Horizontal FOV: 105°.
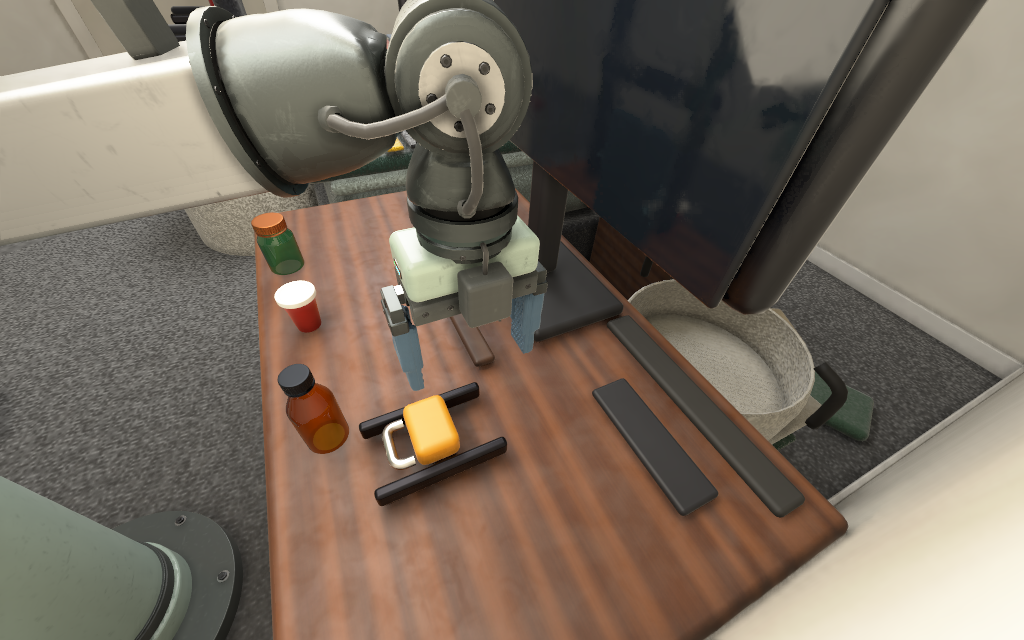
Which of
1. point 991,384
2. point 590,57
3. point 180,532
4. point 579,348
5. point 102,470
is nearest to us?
point 590,57

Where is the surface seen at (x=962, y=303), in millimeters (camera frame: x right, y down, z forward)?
(1869, -68, 1625)

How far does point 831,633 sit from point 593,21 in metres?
0.503

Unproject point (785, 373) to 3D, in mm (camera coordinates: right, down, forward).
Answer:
(701, 137, 1004)

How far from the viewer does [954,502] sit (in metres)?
0.276

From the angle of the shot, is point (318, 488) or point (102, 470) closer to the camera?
point (318, 488)

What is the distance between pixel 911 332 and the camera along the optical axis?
174.5 cm

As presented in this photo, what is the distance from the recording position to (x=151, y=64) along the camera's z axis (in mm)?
158

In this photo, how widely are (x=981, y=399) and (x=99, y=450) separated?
2.946 metres

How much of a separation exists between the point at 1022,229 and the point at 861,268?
1.686ft

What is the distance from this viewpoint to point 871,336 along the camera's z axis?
1716mm

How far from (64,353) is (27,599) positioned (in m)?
1.301

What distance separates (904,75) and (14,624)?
3.983 ft

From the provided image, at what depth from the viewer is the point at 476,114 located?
181 millimetres

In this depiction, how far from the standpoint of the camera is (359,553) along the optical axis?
1.368 feet

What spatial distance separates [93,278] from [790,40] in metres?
2.569

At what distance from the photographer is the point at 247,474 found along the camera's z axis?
118.1cm

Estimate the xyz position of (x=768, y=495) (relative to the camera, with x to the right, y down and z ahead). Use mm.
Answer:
(308, 210, 470)

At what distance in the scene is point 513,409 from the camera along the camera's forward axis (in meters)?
0.550

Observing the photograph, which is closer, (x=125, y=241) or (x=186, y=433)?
(x=186, y=433)

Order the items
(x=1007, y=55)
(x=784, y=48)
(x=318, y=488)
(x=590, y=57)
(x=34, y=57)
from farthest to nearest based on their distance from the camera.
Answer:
(x=34, y=57) → (x=1007, y=55) → (x=318, y=488) → (x=590, y=57) → (x=784, y=48)

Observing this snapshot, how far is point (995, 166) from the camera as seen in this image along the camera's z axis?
1.443 meters

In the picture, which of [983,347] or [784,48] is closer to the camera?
[784,48]
